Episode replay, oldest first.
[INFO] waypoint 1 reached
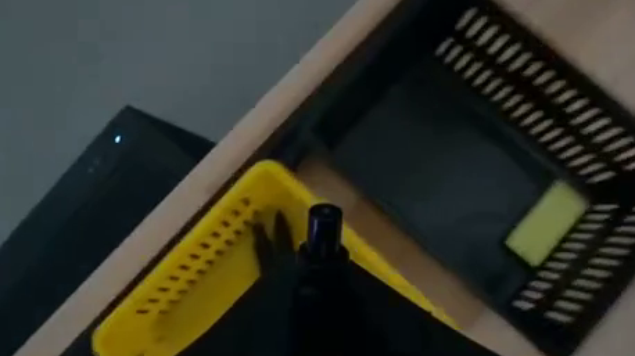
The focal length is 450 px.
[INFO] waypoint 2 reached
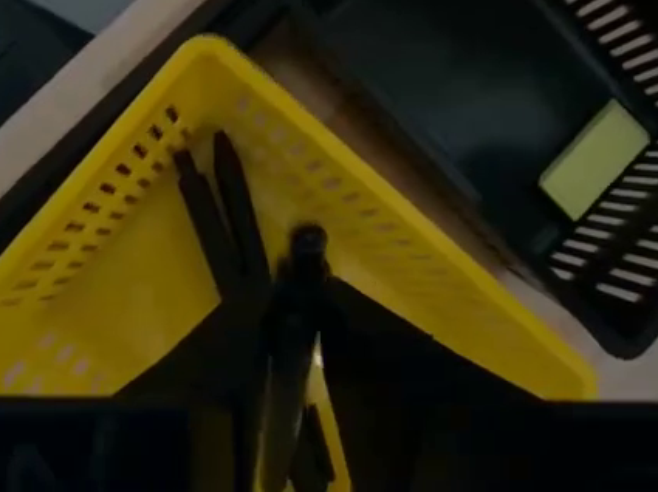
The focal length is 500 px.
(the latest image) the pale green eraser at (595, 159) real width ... 23 millimetres.
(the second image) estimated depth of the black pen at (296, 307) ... 96 millimetres.
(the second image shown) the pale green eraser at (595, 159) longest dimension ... 46 millimetres.
